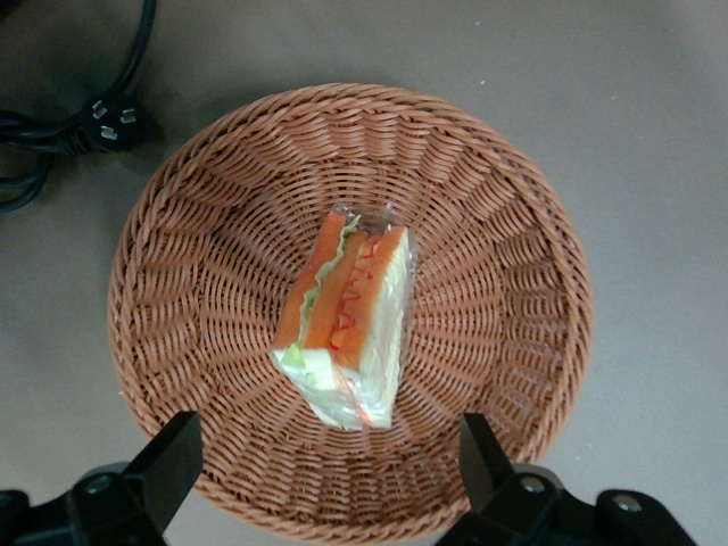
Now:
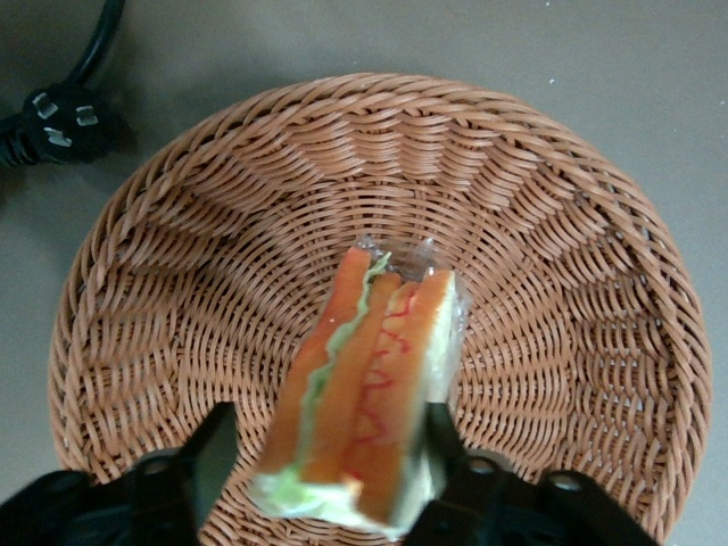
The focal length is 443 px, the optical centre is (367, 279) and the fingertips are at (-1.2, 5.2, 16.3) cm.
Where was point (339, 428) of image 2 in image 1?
[325, 322]
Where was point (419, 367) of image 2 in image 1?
[379, 287]
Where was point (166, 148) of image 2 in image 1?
[192, 139]
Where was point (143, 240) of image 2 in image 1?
[175, 208]
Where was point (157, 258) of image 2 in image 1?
[184, 223]
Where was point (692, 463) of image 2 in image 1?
[580, 366]
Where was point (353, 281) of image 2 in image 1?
[332, 235]
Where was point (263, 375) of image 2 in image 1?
[265, 314]
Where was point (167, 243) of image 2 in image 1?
[192, 211]
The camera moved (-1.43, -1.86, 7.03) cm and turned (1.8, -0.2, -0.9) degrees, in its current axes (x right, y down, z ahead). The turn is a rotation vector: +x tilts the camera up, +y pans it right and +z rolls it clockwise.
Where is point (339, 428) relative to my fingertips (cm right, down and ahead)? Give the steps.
In image 1: (325, 322)
Lens distortion: small
Corrected for the turn = (325, 322) rotated by (-1.8, 0.2, 0.9) degrees = (326, 335)
Shift in y = 335 − 428 = -93 px
Pixels from centre = 335 − 279 = 56 px
Depth = (focal length × move down − pixels from centre × move ahead) / shift = (443 × (-1.86) − 56 × 7.03) / (-93) = (-823.98 − 393.68) / (-93) = -1217.66 / (-93) = 13.1 cm
Right of the camera = (x − centre x) × depth / focal length = (339 − 367) × 13.1 / 443 = -0.8 cm
Down from the camera = (y − centre y) × depth / focal length = (428 − 279) × 13.1 / 443 = 4.4 cm
From the fingertips = (right, down, depth) − fingertips = (-0.8, 4.4, 13.1) − (-1.2, 5.2, 16.3) = (0.4, -0.8, -3.2) cm
Between the fingers? maybe
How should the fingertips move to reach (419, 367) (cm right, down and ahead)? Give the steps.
In image 1: (379, 287)
Lens distortion: small
Corrected for the turn = (379, 287) rotated by (-1.8, 0.2, 0.9) degrees = (380, 301)
Shift in y = 301 − 367 = -66 px
Pixels from centre = 301 − 279 = 22 px
Depth = (focal length × move down − pixels from centre × move ahead) / shift = (443 × (-1.86) − 22 × 7.03) / (-66) = (-823.98 − 154.66) / (-66) = -978.64 / (-66) = 14.8 cm
Right of the camera = (x − centre x) × depth / focal length = (419 − 367) × 14.8 / 443 = 1.7 cm
Down from the camera = (y − centre y) × depth / focal length = (367 − 279) × 14.8 / 443 = 2.9 cm
From the fingertips = (right, down, depth) − fingertips = (1.7, 2.9, 14.8) − (-1.2, 5.2, 16.3) = (2.9, -2.3, -1.5) cm
Between the fingers? no
